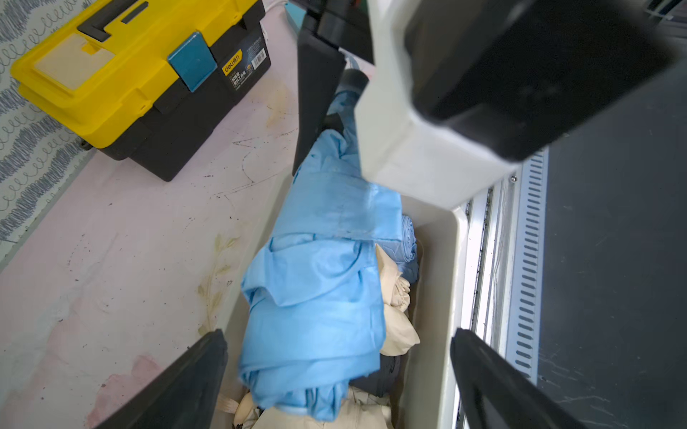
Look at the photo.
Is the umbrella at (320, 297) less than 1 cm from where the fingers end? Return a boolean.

false

